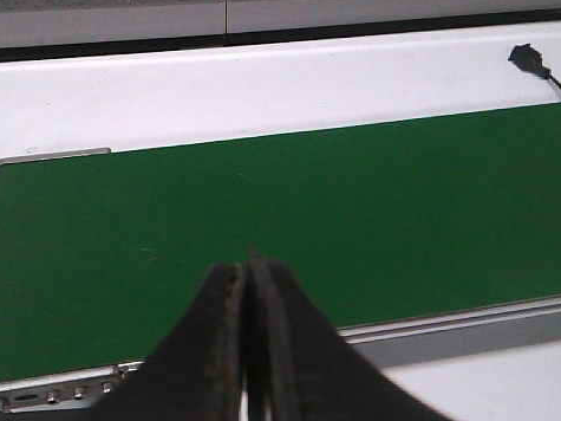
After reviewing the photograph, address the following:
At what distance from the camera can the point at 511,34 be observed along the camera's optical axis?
0.605 meters

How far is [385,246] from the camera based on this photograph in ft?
1.200

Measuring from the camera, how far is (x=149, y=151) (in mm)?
394

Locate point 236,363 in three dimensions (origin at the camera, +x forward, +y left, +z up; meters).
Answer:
(0.084, 0.006, -0.022)

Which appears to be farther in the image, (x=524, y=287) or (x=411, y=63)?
(x=411, y=63)

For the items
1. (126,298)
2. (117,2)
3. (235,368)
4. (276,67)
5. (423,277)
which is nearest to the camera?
(235,368)

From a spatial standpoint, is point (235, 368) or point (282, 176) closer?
point (235, 368)

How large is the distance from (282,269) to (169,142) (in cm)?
39.5

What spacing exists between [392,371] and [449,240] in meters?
0.096

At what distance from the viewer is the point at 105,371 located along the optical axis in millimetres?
306

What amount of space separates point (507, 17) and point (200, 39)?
0.322m

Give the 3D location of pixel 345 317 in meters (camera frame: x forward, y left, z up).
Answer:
(0.336, -0.036, -0.060)

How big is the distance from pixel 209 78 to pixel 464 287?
0.306 metres

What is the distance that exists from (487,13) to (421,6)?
0.078 m

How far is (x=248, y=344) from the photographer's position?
0.355ft

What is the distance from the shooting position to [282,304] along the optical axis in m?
0.099

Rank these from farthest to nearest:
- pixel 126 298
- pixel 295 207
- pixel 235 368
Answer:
1. pixel 295 207
2. pixel 126 298
3. pixel 235 368

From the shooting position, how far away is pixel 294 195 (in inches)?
15.10

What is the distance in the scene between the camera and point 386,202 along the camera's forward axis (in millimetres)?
385

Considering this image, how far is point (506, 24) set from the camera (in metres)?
0.619

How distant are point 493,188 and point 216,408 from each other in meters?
0.364

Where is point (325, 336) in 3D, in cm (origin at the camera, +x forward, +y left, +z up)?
(8.9, -0.7, -1.9)

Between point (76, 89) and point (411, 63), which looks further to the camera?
point (411, 63)
